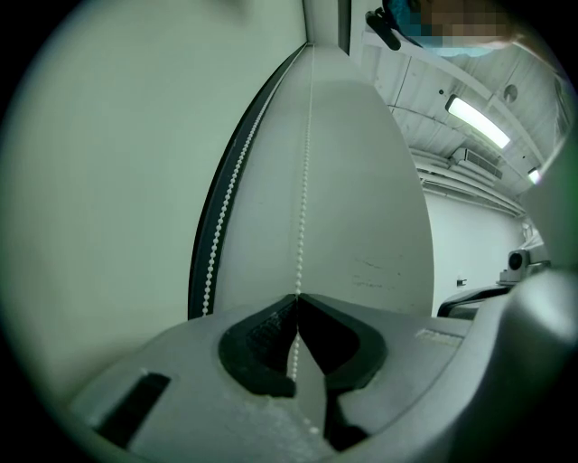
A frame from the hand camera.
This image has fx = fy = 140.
### What's the depth of the point at [395, 188] in this frame? No need to be exact. Answer in a sentence.
The point at [395, 188] sits about 13 centimeters away.

### Compute the depth of the point at [327, 292] in camera coordinates. No need to be exact. Tell me briefly.
About 12 centimeters from the camera.

### Who's farther from the camera here, the point at [259, 162] or the point at [302, 257]? Answer in a sentence.
The point at [259, 162] is the farther one.

### What's the distance between the point at [230, 228] and the point at [327, 292]? No need to be exact. Answer in a sentence.
I'd say 12 centimeters.

### I need the actual distance from the point at [395, 188] to the point at [250, 171], not the on-screen one. No need to be exact. Tell me briefly.
About 18 centimeters, straight-line.

### Distance of the point at [259, 162] relative to the point at [338, 159]? No need to be exact. Tell me briefly.
Around 10 centimeters, point to point.

